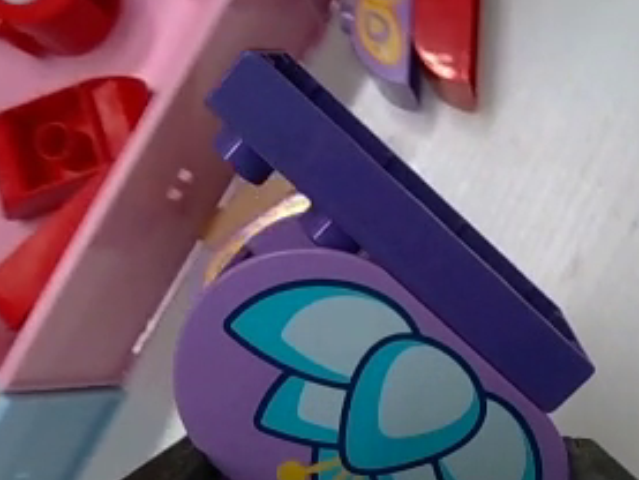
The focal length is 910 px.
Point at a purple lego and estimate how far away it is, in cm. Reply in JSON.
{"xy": [379, 5], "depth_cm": 28.8}
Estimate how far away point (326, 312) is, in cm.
12.3
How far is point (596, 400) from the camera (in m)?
0.307
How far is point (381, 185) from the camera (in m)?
0.119
